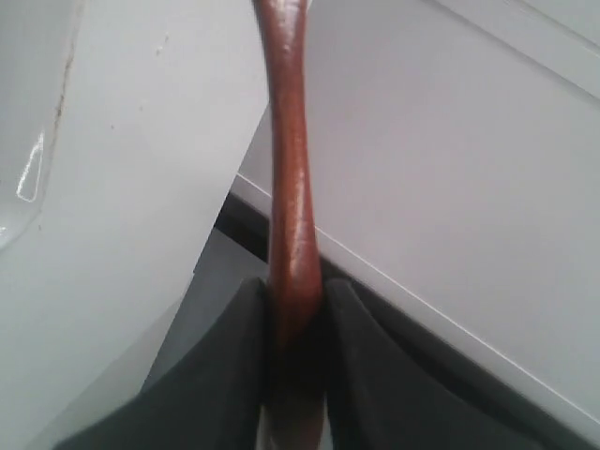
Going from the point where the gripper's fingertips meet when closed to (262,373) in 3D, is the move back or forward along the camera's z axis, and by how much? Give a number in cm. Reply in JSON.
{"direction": "back", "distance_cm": 2.4}

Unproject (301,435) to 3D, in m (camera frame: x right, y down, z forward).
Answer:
(0.000, 0.052, 0.105)

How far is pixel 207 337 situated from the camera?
8.8 centimetres

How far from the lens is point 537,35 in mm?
778

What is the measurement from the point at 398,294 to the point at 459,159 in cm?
34.7

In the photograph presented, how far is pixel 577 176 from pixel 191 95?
76.5cm

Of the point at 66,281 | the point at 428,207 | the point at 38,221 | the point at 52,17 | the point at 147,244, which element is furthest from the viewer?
the point at 428,207

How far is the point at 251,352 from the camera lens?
0.276 ft

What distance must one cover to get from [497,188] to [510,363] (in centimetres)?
41.5

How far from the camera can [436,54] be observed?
84.3cm

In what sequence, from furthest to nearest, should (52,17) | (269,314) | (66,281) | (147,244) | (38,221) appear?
(147,244) > (66,281) > (38,221) > (52,17) > (269,314)

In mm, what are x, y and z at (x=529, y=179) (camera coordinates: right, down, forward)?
(433, -46, 878)

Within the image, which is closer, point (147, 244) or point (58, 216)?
point (58, 216)

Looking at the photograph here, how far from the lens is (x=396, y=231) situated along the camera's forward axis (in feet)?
3.327

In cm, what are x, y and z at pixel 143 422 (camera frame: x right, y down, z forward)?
(-2.0, 2.9, 6.2)

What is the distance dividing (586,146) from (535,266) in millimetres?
256

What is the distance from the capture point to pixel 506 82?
0.824m

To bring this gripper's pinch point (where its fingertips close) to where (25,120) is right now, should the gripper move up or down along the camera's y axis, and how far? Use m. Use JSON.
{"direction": "up", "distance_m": 0.072}

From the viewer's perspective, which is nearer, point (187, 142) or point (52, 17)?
point (52, 17)

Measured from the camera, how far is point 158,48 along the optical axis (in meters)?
0.291

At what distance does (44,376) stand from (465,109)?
773 mm

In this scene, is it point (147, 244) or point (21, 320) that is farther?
point (147, 244)

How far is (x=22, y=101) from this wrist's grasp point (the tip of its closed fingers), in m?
0.180

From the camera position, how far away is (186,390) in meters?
0.070

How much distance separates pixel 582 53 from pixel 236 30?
25.92 inches

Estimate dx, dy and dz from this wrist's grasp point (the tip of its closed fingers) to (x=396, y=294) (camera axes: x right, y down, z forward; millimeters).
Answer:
(224, 179, 950)

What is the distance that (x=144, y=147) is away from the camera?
1.123 feet
